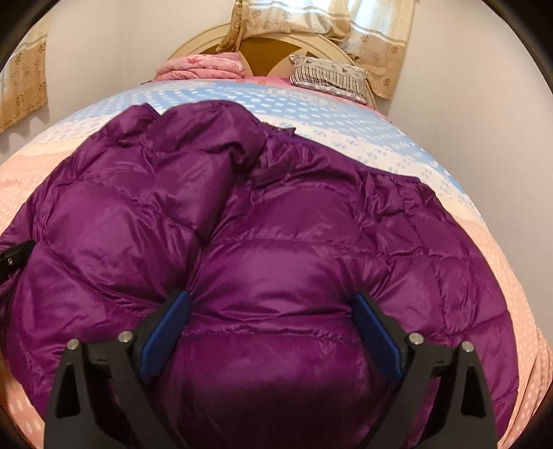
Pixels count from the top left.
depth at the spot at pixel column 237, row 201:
12.1cm
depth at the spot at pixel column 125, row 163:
12.1cm
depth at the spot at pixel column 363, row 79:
112.5cm
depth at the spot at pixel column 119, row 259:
7.9cm
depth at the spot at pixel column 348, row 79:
108.7cm
